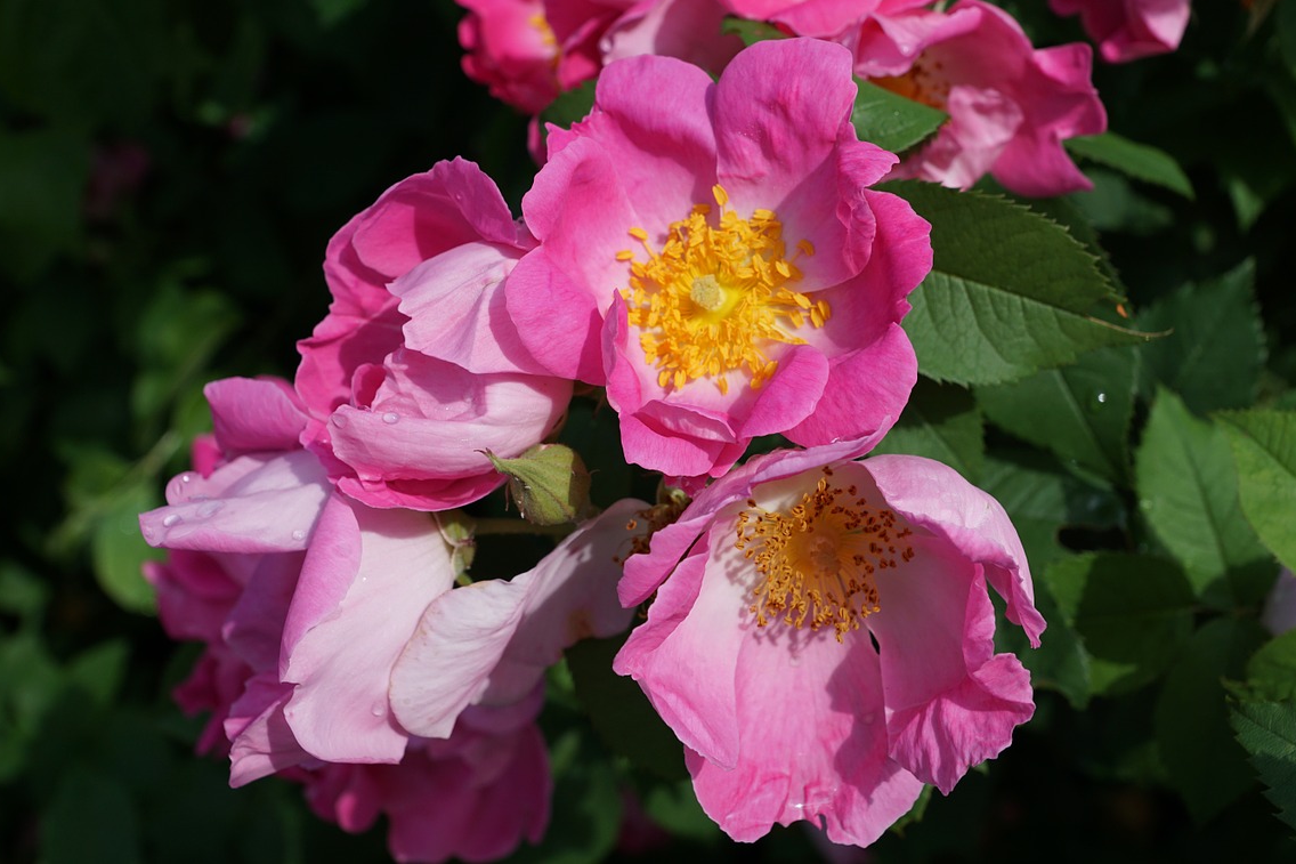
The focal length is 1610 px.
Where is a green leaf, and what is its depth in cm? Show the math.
Pixel: (1001, 290)
Endpoints: (887, 187), (1132, 342)
Size in pixels = √((1132 − 887)² + (342 − 187)²) = 290 px
Real size ≈ 4.5 cm
Distance from the camera = focal length × real size ÷ size in pixels = 1610 × 4.5 ÷ 290 = 25.0 cm
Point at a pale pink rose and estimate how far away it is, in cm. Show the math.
Pixel: (723, 259)
Endpoints: (673, 61), (767, 432)
Size in pixels = √((767 − 673)² + (432 − 61)²) = 383 px
Real size ≈ 5.7 cm
Distance from the camera = focal length × real size ÷ size in pixels = 1610 × 5.7 ÷ 383 = 24.0 cm
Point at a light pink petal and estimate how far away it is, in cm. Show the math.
Pixel: (513, 628)
Endpoints: (396, 712), (645, 505)
Size in pixels = √((645 − 396)² + (712 − 505)²) = 324 px
Real size ≈ 4.8 cm
Distance from the camera = focal length × real size ÷ size in pixels = 1610 × 4.8 ÷ 324 = 23.9 cm
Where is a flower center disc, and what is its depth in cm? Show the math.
Pixel: (718, 297)
Endpoints: (634, 325), (813, 251)
Size in pixels = √((813 − 634)² + (325 − 251)²) = 194 px
Real size ≈ 3.0 cm
Distance from the camera = focal length × real size ÷ size in pixels = 1610 × 3.0 ÷ 194 = 24.9 cm
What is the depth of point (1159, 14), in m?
0.283
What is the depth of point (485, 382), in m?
0.227
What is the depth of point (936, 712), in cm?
22.7
